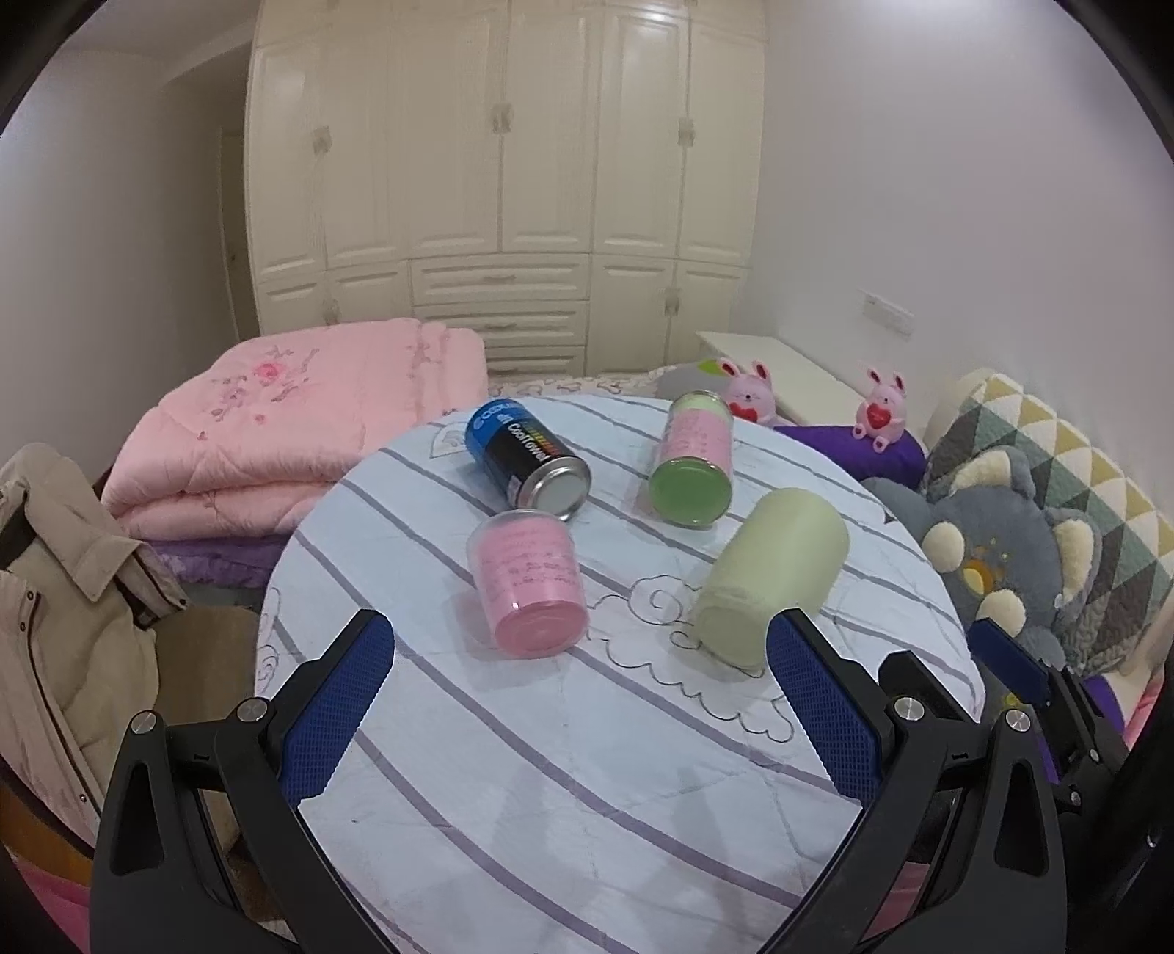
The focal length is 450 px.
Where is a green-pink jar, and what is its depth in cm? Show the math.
Pixel: (694, 459)
Opposite edges: (655, 459), (732, 460)
Apparent size = √((732 − 655)² + (460 − 459)²) = 77 px
True size ≈ 6.0 cm
Depth = focal length × true size / apparent size = 450 × 6.0 / 77 = 35.1 cm
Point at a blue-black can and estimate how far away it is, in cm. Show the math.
Pixel: (526, 459)
Opposite edges: (498, 491), (551, 433)
Apparent size = √((551 − 498)² + (491 − 433)²) = 79 px
True size ≈ 5.9 cm
Depth = focal length × true size / apparent size = 450 × 5.9 / 79 = 33.6 cm
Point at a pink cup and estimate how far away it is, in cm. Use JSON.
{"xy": [529, 580], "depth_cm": 23.2}
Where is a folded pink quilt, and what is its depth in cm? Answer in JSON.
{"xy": [295, 434], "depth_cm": 75.0}
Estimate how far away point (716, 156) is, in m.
1.560
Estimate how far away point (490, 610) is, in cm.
22.7
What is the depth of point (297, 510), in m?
0.752
